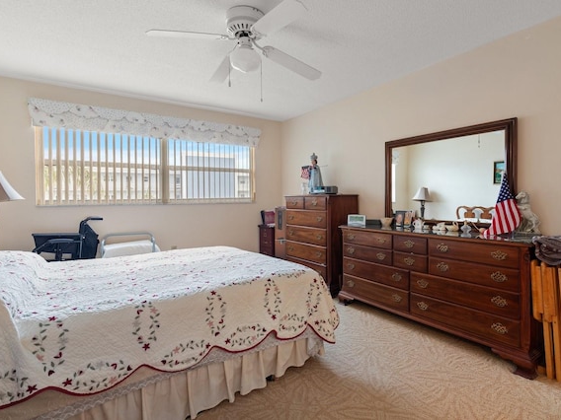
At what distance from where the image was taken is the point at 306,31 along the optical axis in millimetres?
2466

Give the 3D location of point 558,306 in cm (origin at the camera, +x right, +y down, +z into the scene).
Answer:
(183, 64, 192)

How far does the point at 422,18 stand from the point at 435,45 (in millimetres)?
523

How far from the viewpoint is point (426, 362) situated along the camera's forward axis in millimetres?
2213

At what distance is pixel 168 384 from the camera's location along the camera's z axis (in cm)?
164

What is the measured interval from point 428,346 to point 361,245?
1.15m

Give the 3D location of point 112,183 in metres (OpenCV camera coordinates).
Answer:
(-2.28, -0.35, 4.11)

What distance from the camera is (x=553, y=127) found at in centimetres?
228

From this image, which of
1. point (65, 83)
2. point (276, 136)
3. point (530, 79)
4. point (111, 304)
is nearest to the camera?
point (111, 304)

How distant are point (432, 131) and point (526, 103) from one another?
2.68ft

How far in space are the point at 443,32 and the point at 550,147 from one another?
126 cm

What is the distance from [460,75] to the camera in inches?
112

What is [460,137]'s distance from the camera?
112 inches

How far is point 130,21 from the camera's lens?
235cm

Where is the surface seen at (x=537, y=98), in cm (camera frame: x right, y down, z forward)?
(208, -90, 235)

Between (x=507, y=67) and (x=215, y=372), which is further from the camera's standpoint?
(x=507, y=67)

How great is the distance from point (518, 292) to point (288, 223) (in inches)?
110

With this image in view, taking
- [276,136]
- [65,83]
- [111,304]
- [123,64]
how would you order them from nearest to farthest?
[111,304]
[123,64]
[65,83]
[276,136]

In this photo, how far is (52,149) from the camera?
3778 mm

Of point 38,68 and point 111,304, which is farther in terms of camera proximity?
point 38,68

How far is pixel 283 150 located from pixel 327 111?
1.25m

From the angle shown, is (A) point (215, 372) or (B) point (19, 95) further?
(B) point (19, 95)

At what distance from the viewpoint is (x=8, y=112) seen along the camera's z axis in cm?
352
